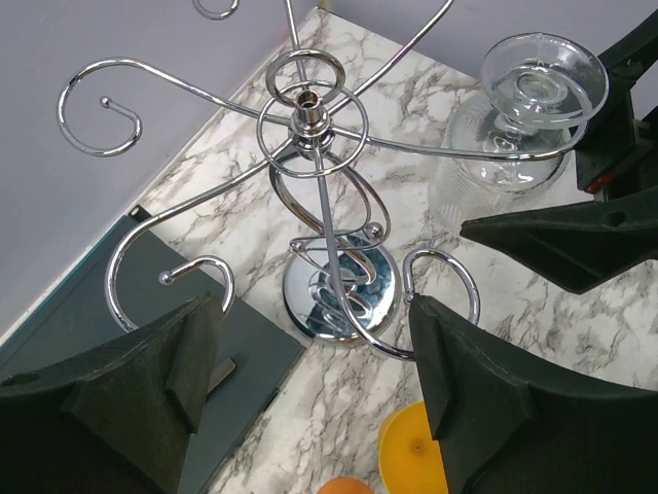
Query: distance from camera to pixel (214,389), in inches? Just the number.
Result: 16.9
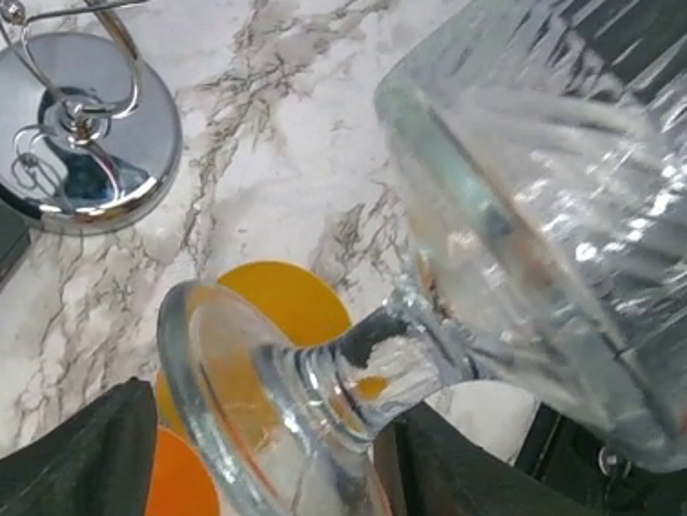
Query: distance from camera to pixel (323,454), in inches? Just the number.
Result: 3.9
